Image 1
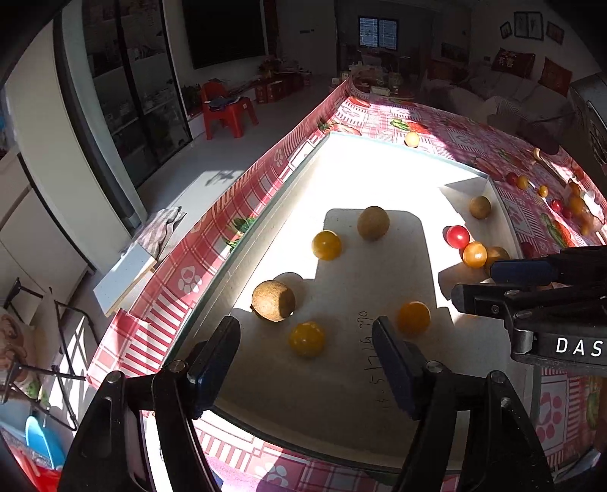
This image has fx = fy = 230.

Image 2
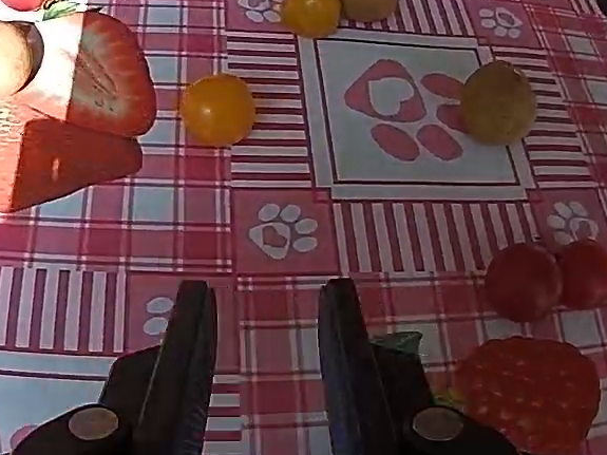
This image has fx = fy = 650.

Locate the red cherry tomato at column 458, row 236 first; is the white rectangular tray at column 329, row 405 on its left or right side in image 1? left
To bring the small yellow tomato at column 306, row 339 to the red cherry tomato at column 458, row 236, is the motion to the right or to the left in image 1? right
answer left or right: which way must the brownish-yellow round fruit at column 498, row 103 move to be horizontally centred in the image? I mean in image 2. left
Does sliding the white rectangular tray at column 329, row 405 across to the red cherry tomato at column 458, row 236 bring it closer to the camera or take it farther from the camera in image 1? farther
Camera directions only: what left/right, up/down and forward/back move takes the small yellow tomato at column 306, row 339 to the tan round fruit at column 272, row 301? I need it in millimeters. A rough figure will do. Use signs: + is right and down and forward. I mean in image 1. (-19, -19, +7)
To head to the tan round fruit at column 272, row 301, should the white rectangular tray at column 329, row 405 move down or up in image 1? up
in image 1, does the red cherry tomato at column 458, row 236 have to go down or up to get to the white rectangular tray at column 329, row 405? down
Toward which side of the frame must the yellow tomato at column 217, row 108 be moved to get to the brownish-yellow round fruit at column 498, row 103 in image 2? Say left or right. right
